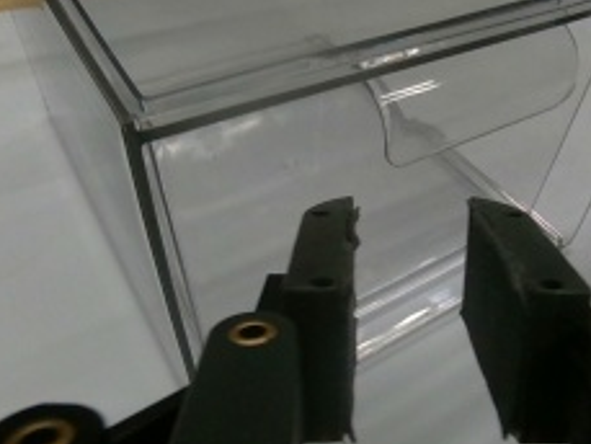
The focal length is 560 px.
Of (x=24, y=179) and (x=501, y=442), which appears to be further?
(x=24, y=179)

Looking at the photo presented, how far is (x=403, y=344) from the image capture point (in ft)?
0.621

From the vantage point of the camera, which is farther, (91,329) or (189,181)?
(91,329)

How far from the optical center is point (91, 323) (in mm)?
197

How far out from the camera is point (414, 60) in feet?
0.347

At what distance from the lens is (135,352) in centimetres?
18.9

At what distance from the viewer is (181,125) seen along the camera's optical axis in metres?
0.088

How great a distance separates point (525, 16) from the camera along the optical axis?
0.117 meters

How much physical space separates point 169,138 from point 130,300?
0.128m

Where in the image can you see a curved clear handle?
(473, 86)

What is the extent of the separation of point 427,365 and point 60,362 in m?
0.118

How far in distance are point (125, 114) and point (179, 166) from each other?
0.015 m

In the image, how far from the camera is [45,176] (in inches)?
9.78

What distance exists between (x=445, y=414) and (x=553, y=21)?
0.387 ft

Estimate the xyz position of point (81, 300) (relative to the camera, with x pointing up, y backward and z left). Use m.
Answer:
(-0.027, -0.204, 0.073)

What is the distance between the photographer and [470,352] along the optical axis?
0.611 feet

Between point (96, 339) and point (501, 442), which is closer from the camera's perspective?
point (501, 442)

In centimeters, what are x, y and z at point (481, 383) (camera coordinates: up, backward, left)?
(-5.3, -17.9, -6.1)
